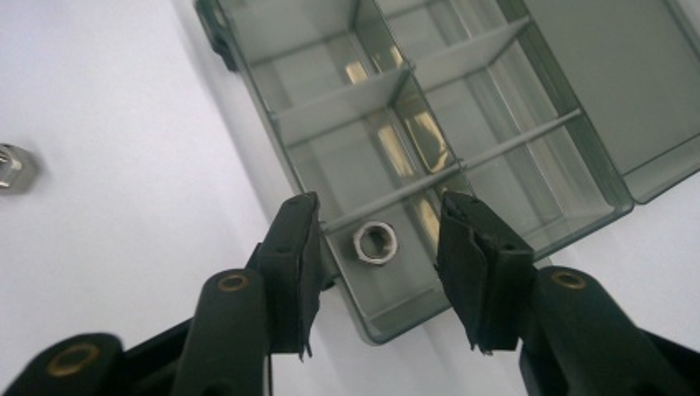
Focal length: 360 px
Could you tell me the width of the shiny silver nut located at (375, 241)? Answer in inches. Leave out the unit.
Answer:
0.8
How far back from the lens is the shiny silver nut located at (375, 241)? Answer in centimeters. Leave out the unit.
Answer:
17.5
